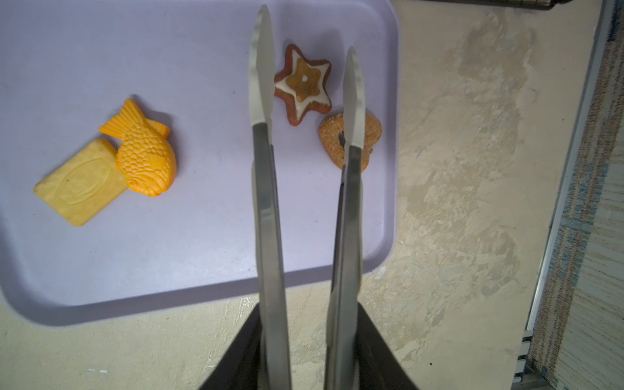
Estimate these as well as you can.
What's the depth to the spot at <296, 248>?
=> 20.6 cm.
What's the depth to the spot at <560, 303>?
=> 32.1 cm.
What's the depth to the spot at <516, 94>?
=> 21.8 cm.
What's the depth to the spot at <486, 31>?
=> 20.0 cm.
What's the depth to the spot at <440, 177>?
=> 22.0 cm.
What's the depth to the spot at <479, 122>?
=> 21.7 cm.
